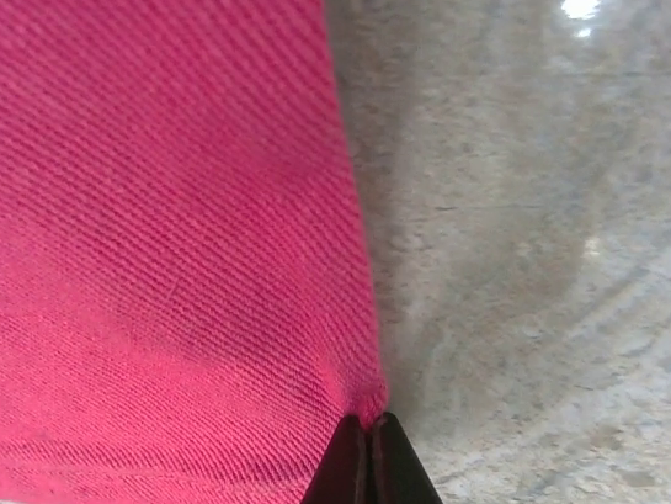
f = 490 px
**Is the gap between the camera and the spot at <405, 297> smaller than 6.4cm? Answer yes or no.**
no

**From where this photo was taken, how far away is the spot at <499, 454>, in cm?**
Somewhere near 9.4cm.

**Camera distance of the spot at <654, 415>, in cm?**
The camera is 8.3cm from the spot at <654, 415>.

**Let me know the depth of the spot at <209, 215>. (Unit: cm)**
Close to 8.0cm.

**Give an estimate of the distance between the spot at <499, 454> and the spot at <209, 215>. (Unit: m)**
I'd say 0.072m.

